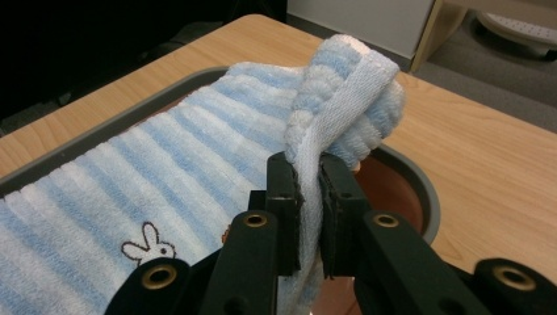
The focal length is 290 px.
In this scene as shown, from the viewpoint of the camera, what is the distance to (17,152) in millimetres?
295

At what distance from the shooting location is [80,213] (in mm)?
120

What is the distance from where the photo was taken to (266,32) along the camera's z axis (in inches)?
17.11

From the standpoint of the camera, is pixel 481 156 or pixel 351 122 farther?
pixel 481 156

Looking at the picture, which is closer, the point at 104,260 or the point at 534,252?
the point at 104,260

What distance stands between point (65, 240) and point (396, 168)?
0.161 meters

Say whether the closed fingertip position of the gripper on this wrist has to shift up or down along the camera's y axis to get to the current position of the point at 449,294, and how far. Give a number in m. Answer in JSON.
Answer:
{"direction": "down", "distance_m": 0.017}

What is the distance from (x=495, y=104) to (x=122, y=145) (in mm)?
1422

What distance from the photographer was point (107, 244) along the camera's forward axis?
11.6cm

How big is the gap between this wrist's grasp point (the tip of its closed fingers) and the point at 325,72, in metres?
0.041

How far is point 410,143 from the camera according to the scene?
0.932ft

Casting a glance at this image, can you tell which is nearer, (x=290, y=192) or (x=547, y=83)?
(x=290, y=192)

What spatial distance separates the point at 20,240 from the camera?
0.101 meters

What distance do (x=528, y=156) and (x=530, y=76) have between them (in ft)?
4.529

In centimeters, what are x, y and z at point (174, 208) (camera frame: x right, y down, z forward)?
(-4.8, 2.4, 13.2)

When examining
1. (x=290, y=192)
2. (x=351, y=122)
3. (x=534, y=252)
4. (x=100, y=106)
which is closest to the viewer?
(x=290, y=192)

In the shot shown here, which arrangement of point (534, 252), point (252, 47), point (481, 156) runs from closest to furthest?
1. point (534, 252)
2. point (481, 156)
3. point (252, 47)

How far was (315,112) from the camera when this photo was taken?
107 mm

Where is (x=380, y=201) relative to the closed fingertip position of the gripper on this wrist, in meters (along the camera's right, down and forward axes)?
(0.055, 0.021, 0.067)

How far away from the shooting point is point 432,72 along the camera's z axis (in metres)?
1.310

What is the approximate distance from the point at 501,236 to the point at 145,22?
1.444m

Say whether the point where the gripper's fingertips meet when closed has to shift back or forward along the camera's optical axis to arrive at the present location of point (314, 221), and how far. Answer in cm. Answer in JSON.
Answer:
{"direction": "back", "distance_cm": 2.5}

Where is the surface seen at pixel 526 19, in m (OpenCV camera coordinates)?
(0.845, -0.471, 0.968)

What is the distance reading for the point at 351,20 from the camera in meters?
1.305

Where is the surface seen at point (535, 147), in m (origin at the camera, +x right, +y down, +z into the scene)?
(0.250, -0.009, 0.276)

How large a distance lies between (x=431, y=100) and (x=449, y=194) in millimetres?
128

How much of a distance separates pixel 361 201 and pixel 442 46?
5.552 ft
